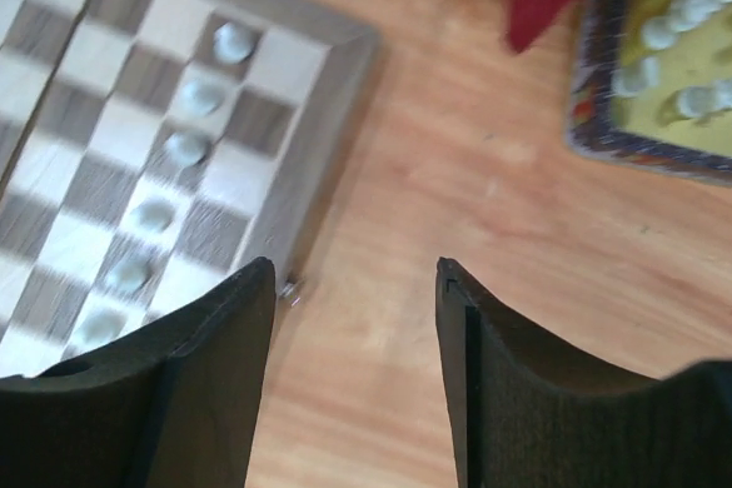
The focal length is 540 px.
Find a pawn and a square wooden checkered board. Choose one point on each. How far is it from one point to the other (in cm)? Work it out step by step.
Pawn: pixel (234, 41), depth ≈ 26.8 cm
Square wooden checkered board: pixel (16, 162), depth ≈ 26.4 cm
Offset in the image plane ≈ 12.3 cm
Depth offset = 26.8 - 26.4 = 0.4 cm
Distance = √(offset in the image plane² + depth offset²) = √(12.3² + 0.4²) = 12.3 cm
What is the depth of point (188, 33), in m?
0.271
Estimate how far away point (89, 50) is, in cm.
26.9
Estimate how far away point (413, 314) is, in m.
0.295
